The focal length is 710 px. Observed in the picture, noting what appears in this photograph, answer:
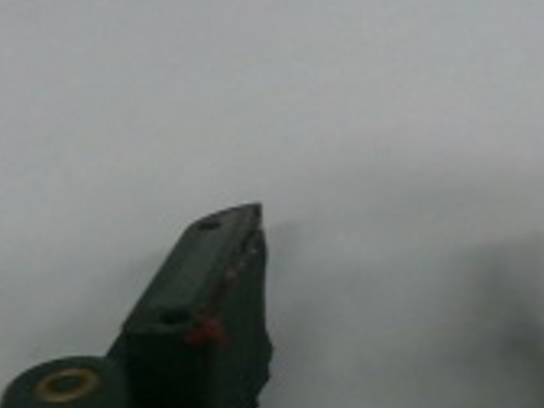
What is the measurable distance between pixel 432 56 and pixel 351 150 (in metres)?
0.030

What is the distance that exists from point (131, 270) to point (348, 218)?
0.144ft

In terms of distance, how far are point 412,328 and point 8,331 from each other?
0.077 metres

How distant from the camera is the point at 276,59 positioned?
0.160 meters

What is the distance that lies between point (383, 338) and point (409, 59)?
0.064 m

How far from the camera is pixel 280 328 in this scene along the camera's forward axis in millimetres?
132

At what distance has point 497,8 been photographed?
16.0cm

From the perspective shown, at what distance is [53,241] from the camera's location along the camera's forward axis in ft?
0.481

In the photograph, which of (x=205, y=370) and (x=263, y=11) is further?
(x=263, y=11)

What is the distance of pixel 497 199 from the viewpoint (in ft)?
0.453

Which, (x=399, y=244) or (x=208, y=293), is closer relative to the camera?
(x=208, y=293)

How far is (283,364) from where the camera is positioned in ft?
0.422

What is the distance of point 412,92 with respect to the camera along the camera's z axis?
15.2 centimetres

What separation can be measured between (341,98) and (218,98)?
27 millimetres

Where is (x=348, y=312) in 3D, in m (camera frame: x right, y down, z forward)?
(0.015, 0.021, 0.132)

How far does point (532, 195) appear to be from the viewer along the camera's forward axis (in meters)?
0.138

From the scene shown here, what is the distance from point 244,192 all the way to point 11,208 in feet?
0.157

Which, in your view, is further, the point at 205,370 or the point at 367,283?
the point at 367,283

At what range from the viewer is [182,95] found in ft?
0.520

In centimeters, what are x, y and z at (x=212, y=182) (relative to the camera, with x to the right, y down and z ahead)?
(-1.2, -0.4, 14.8)

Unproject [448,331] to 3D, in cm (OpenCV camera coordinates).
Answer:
(3.3, 2.4, 12.7)
